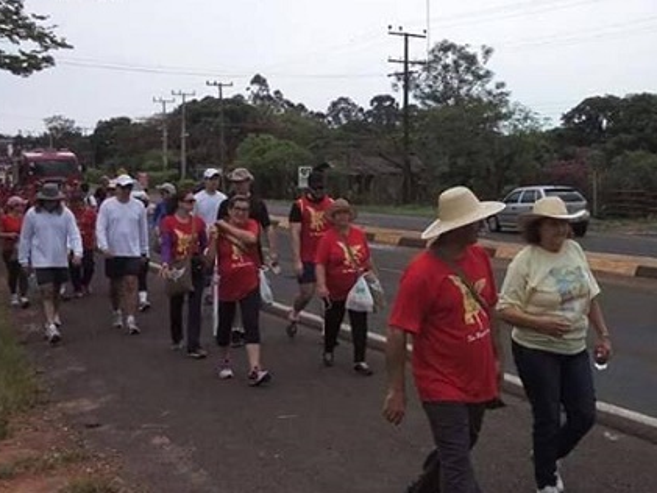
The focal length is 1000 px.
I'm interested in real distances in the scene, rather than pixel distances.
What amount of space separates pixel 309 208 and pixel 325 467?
14.3 feet

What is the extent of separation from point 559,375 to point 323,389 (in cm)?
345

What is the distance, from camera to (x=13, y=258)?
48.1 ft

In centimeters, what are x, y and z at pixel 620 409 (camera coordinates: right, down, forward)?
(211, 119, 710)

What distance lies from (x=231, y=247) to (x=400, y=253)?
14377mm

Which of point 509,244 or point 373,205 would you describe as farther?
point 373,205

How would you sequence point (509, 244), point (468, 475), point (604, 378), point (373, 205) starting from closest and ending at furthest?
point (468, 475) < point (604, 378) < point (509, 244) < point (373, 205)

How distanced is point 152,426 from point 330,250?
7.59 feet

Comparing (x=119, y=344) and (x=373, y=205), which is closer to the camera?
(x=119, y=344)

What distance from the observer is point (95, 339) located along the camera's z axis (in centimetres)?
1146

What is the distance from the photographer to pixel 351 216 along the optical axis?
8.77m

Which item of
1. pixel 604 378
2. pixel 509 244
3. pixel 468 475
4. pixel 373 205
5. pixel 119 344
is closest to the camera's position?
pixel 468 475

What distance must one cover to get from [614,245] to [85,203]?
46.5 ft

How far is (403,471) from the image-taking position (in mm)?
5819

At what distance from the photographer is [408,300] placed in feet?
14.3

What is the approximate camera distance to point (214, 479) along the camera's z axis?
5.86 m

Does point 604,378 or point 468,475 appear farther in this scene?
point 604,378

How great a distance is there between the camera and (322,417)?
7.19 m

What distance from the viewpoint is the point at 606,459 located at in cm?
593

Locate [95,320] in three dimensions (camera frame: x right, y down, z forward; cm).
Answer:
(-288, 92, 1295)

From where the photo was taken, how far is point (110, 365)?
975 cm

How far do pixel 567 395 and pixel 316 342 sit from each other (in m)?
5.61

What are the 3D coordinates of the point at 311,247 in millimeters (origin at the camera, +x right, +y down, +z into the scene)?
(-163, 7, 10012)
